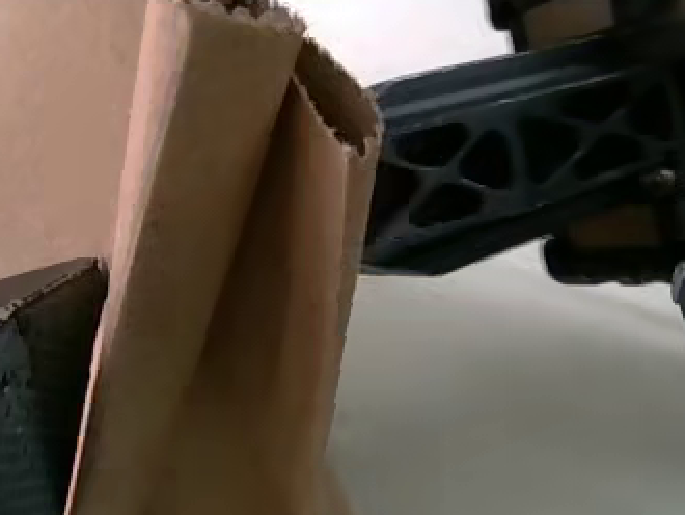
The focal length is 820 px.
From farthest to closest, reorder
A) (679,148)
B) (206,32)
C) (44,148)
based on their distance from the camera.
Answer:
1. (679,148)
2. (44,148)
3. (206,32)

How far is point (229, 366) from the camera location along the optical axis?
9.6 cm

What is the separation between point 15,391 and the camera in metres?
0.07

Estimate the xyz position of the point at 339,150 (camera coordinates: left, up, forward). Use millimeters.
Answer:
(0, 10, 75)

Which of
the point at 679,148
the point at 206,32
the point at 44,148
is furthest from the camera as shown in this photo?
the point at 679,148

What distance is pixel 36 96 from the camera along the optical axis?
0.314 ft

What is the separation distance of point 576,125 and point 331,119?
0.06 m

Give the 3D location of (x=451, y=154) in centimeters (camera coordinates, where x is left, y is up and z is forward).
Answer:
(-1.5, 1.4, 11.3)

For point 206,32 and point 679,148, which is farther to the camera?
point 679,148

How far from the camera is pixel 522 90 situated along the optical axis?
0.12 m

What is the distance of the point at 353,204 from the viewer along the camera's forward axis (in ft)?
0.25

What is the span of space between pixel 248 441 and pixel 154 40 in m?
0.05

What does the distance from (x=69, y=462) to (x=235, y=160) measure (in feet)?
0.12

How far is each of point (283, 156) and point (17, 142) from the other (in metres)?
0.04

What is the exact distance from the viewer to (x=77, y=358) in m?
0.08

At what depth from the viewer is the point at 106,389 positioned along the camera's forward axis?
0.263 feet

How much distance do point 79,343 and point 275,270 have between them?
0.071 feet

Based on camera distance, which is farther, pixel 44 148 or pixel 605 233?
pixel 605 233

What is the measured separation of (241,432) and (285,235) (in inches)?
1.15

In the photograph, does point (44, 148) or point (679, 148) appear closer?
point (44, 148)

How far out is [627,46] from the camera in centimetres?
12.9

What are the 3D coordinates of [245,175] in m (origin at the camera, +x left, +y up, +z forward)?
(0.009, 0.008, 0.079)

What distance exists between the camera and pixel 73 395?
83 millimetres
